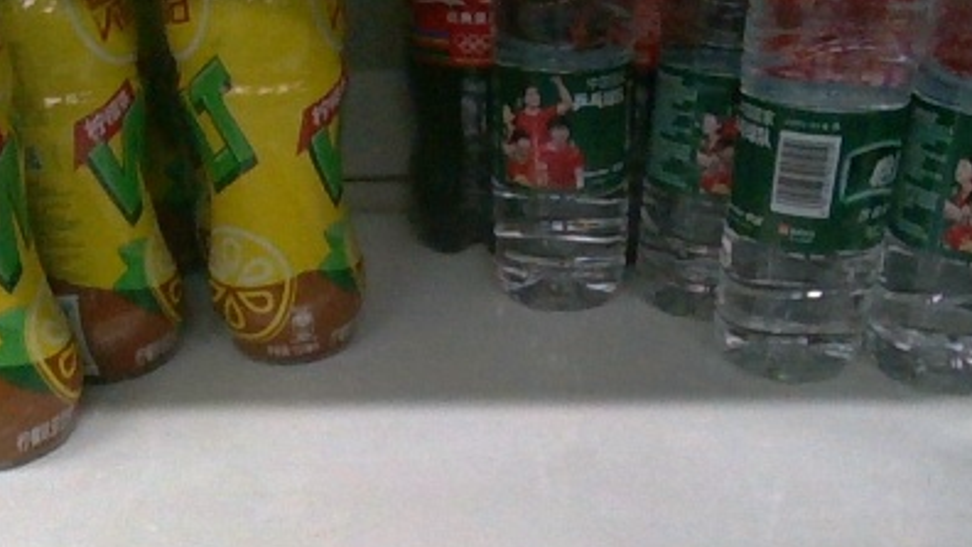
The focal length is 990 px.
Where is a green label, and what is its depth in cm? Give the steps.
Position in the image: (813, 172)
Opposite edges: (737, 173), (894, 181)
Size in pixels = √((894 − 737)² + (181 − 173)²) = 157 px
Real size ≈ 5.9 cm
Depth = focal length × real size ÷ size in pixels = 990 × 5.9 ÷ 157 = 37.2 cm
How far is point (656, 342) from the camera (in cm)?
45.3
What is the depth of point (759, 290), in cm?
40.3
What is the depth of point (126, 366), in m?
0.415
